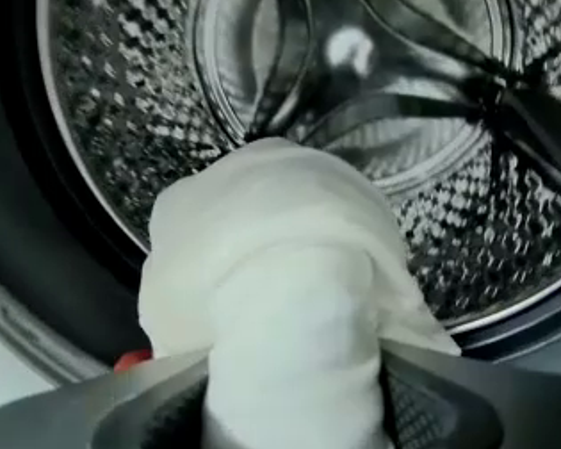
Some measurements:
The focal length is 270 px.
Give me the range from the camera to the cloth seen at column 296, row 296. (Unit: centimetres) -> ~9.0 centimetres
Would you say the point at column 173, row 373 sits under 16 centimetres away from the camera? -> Yes
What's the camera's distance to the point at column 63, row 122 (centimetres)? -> ~12.9 centimetres
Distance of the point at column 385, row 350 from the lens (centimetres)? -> ~9.3 centimetres
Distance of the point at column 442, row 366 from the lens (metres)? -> ~0.073 metres
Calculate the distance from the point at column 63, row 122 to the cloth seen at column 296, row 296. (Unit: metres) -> ~0.164 metres
